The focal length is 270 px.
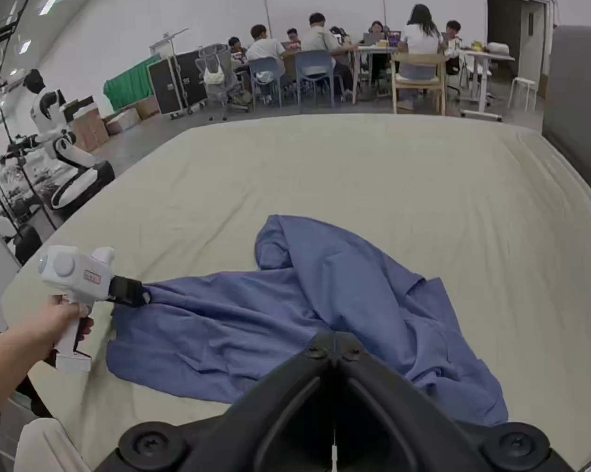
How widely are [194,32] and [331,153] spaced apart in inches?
299.53

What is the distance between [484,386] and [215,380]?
14.29 inches

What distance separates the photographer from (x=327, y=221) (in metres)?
0.570

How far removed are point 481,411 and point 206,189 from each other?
85.2cm

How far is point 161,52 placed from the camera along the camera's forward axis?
20.402ft

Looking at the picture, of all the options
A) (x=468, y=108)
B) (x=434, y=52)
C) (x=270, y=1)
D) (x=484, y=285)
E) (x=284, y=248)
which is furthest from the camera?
(x=270, y=1)

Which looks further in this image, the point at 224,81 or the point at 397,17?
the point at 397,17

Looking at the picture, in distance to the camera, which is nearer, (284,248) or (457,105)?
(284,248)

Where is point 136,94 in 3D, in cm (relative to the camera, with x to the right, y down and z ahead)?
(-532.0, -443.7, 691.6)

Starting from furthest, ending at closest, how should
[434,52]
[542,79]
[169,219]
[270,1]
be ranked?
[270,1], [542,79], [434,52], [169,219]

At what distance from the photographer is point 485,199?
517 mm

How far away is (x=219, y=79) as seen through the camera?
325.0 cm

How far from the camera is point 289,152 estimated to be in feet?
2.977

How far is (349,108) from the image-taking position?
307.8 cm

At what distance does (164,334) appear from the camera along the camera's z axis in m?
0.408

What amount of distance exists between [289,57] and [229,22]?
3849mm

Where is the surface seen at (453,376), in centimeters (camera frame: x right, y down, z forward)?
(19.5, 18.5, 27.0)

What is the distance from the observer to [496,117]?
2168 millimetres

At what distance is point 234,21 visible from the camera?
16.617ft

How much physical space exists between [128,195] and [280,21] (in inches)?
239.11

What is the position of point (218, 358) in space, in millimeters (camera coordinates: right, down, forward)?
(-119, 182, 364)

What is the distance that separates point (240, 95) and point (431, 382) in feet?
14.694

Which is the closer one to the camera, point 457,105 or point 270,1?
point 457,105
